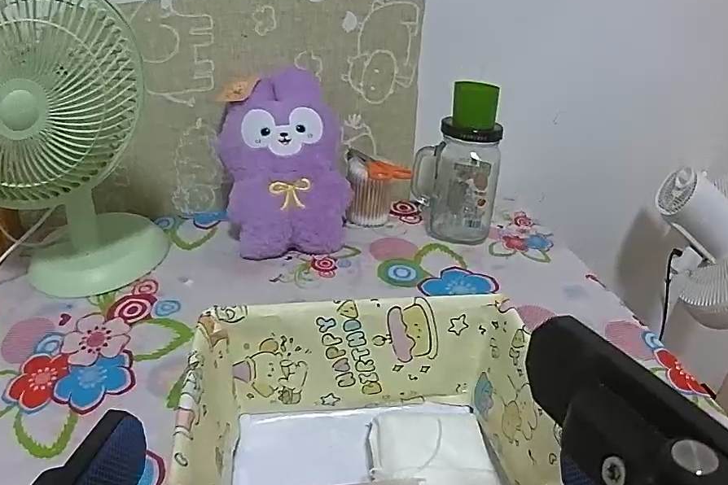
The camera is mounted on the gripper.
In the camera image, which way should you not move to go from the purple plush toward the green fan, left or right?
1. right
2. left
1.
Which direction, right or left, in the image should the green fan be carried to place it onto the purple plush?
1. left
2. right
2.
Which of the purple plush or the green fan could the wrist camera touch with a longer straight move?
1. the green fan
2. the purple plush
2.
